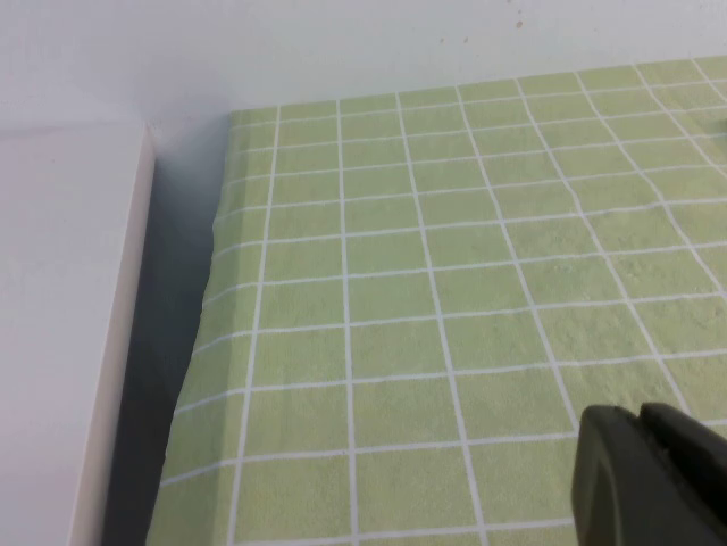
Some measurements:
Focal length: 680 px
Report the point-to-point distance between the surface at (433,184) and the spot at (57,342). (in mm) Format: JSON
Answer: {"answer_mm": 267}
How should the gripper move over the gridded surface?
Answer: Keep the fingertips slightly above the surface so they don't scrape or press into it.
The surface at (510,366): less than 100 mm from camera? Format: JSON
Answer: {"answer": false}
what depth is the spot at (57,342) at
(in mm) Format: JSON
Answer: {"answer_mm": 409}
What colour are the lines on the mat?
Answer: The lines are white.
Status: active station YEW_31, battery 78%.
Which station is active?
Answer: YEW_31
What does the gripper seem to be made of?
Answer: It seems to be made of dark plastic or rubber.
